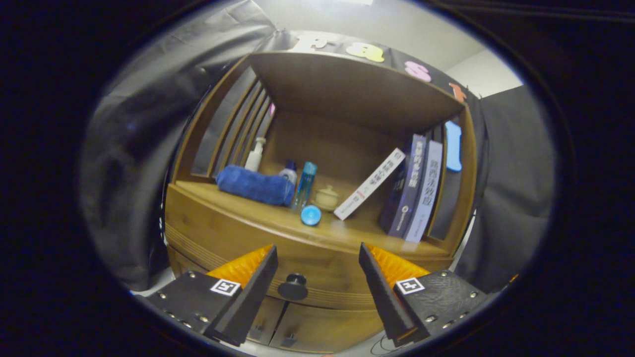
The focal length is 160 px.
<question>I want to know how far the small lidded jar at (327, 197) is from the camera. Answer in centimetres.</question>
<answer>44.4 centimetres.</answer>
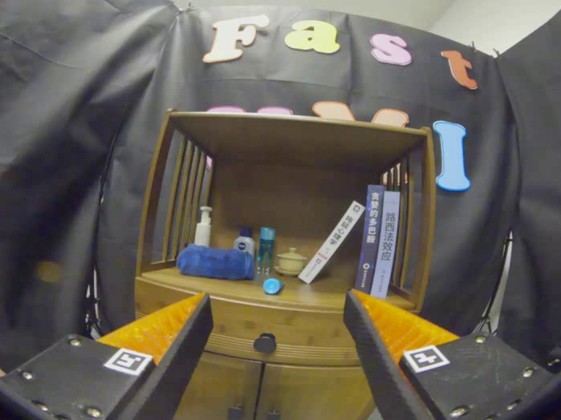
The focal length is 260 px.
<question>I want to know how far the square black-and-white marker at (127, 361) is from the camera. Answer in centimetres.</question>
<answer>6.3 centimetres.</answer>
